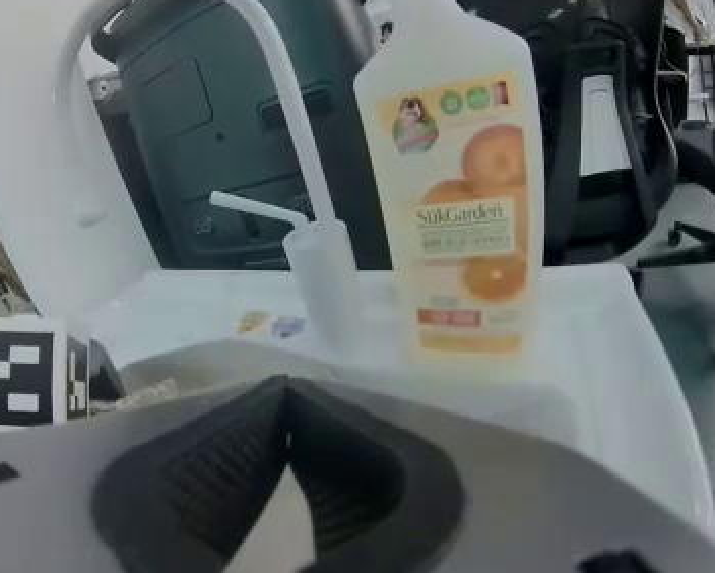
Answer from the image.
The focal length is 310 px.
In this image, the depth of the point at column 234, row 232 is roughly 0.549 m.
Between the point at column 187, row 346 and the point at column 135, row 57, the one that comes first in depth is the point at column 187, row 346.
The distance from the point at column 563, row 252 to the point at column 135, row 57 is 0.895 m.
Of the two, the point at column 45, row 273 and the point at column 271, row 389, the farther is the point at column 45, row 273.
